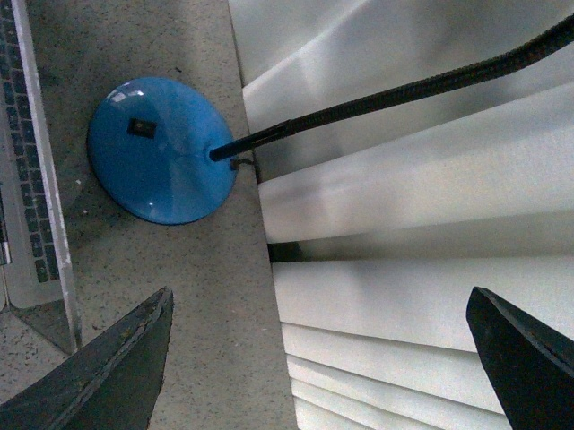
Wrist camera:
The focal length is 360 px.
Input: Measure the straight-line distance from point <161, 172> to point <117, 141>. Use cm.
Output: 4.5
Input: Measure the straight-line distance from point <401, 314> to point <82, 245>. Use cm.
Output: 26.1
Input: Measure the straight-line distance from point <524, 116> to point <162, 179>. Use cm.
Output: 27.8
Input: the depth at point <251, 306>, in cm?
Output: 39.3
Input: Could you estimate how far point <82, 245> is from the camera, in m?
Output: 0.289
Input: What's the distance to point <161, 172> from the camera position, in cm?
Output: 32.3
